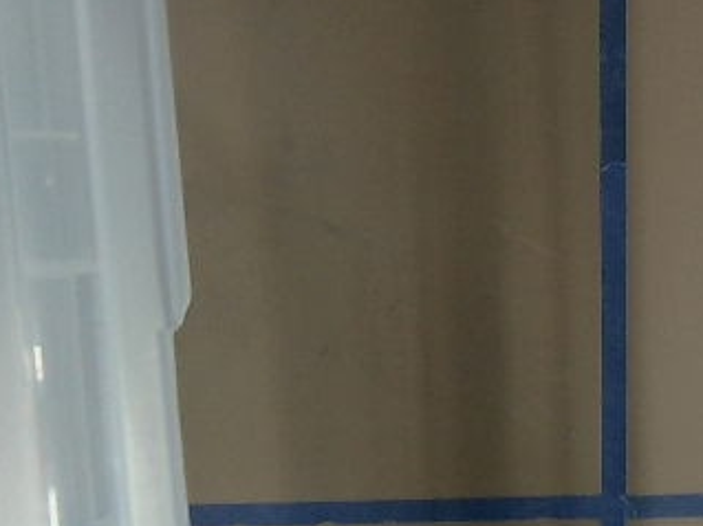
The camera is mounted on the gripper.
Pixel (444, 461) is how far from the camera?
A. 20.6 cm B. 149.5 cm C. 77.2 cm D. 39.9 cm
D
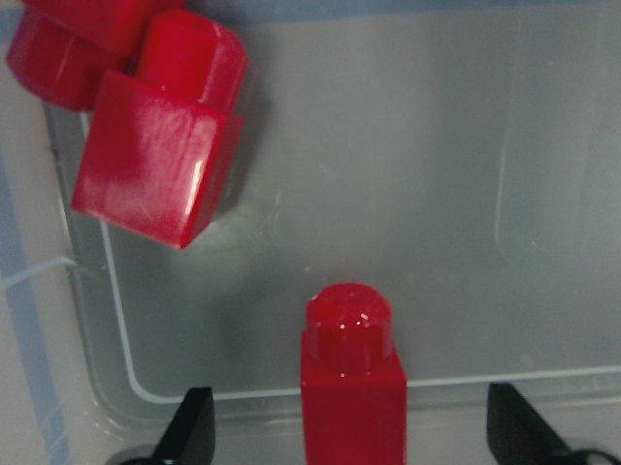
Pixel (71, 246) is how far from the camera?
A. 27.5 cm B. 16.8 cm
B
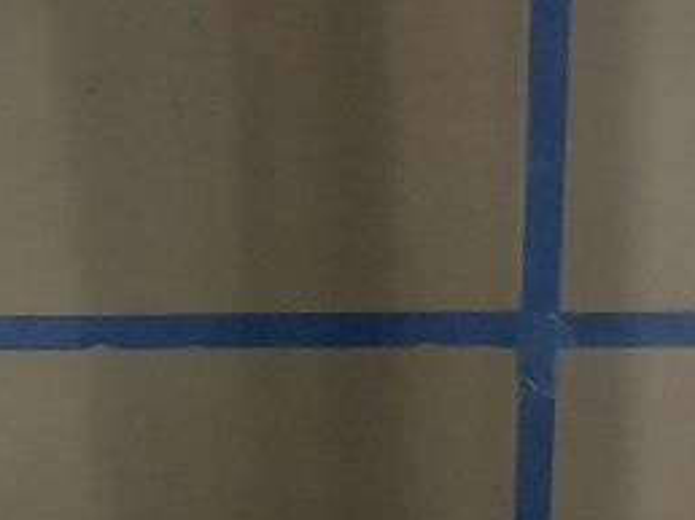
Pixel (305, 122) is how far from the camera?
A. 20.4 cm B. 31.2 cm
B
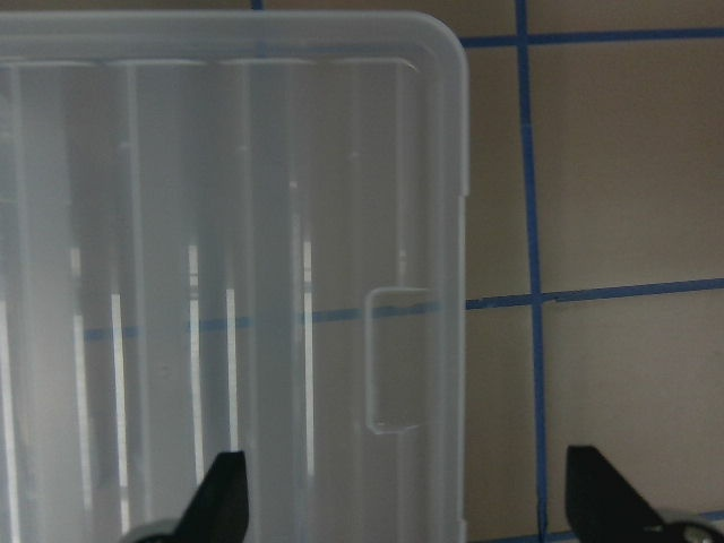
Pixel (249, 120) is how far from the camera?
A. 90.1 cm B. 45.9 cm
B
